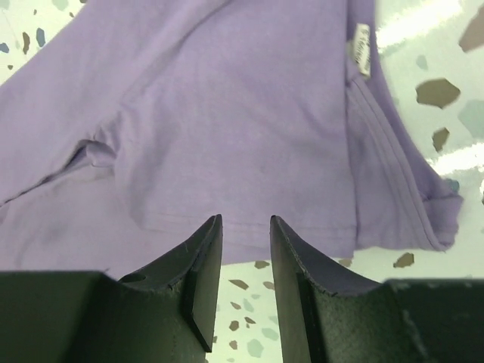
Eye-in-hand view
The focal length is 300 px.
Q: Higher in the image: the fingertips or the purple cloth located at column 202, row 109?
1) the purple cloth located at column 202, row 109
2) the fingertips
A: 1
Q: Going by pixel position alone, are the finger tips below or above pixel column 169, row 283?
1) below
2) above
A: 2
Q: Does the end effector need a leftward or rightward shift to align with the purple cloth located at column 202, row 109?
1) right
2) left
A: 2
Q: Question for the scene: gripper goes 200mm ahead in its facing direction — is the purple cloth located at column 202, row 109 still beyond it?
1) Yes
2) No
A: 2
